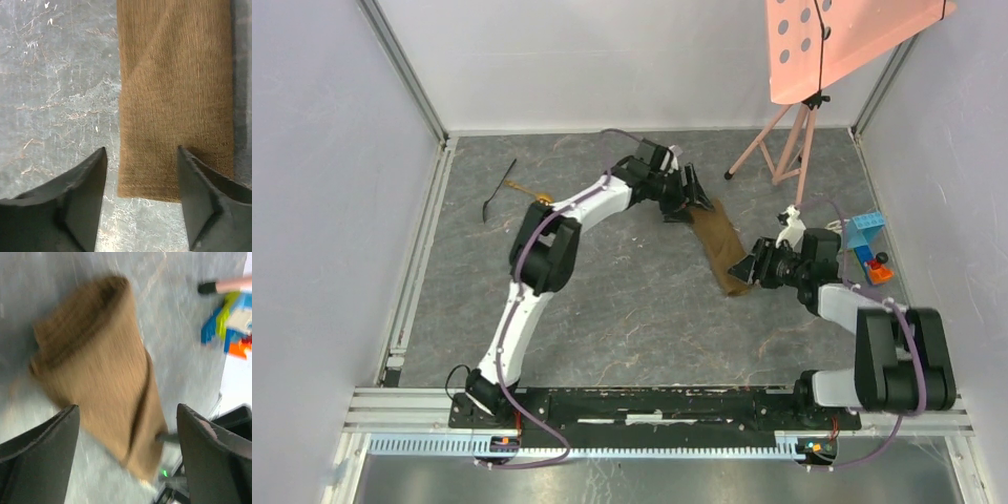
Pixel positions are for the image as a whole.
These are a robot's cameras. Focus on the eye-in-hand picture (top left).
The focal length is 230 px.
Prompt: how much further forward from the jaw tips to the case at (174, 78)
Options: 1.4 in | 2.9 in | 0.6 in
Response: 1.4 in

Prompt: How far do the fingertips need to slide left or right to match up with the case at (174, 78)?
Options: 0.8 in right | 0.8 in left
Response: 0.8 in right

